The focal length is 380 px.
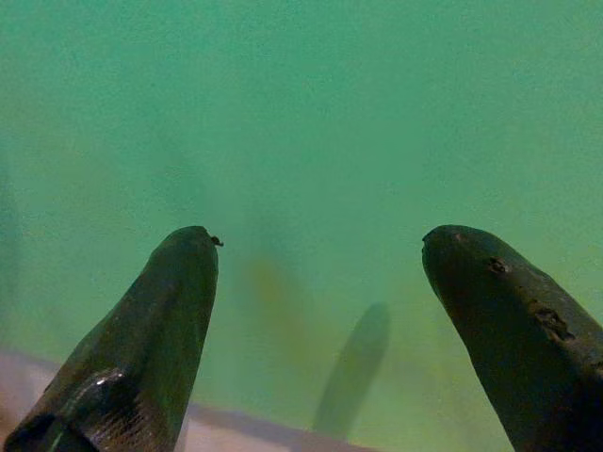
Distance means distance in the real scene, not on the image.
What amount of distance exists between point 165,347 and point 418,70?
11.7cm

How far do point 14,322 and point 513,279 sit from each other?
0.896 feet

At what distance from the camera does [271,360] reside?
7.89 inches

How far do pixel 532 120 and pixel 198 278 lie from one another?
12.2 centimetres

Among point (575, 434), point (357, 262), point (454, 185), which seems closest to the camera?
point (575, 434)

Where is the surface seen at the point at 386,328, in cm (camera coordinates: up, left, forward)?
(-4.9, -3.9, 17.6)

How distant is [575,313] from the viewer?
0.06 m

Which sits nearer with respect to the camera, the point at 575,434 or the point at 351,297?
the point at 575,434

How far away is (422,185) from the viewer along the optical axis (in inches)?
5.73

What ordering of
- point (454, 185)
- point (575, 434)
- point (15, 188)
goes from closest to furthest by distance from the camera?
point (575, 434), point (454, 185), point (15, 188)

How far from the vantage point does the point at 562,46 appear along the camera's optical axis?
0.395 feet

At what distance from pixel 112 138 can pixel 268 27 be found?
8.3 centimetres

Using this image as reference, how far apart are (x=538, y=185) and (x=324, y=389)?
14.2cm

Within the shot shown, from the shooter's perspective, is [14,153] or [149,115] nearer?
[149,115]

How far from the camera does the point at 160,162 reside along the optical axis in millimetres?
165

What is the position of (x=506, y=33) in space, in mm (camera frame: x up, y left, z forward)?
(60, -65, 121)

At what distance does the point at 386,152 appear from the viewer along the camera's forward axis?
0.14 meters

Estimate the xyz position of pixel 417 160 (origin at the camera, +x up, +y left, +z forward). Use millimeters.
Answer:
(23, -43, 142)

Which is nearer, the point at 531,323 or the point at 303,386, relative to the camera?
the point at 531,323

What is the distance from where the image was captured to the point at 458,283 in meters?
0.09

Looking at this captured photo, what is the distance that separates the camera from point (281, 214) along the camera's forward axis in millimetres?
163

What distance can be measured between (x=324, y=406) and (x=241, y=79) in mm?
171

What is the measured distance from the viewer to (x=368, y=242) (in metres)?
0.16
